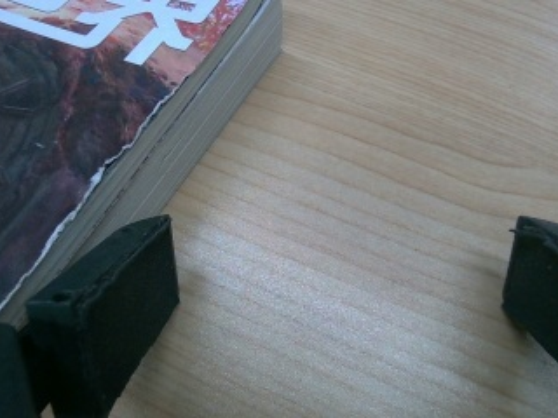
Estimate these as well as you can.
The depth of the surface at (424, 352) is 9.1 cm.
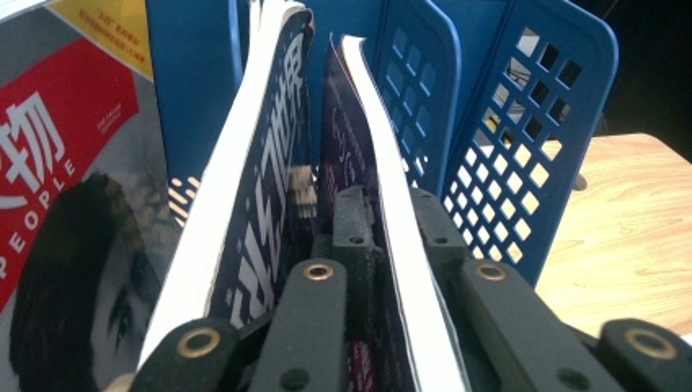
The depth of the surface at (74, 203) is 14.6 cm.
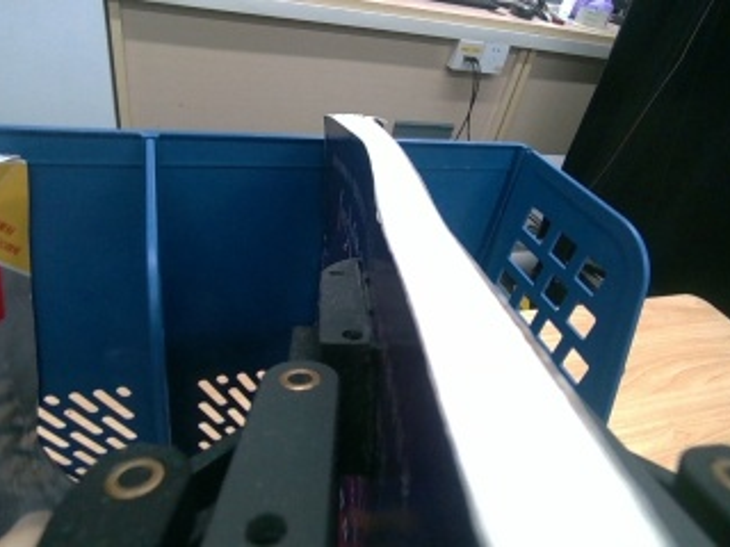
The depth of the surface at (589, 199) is 20.2 cm.
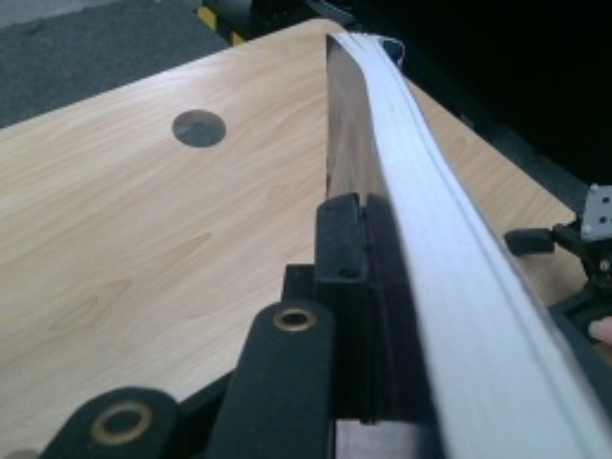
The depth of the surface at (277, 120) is 51.7 cm.
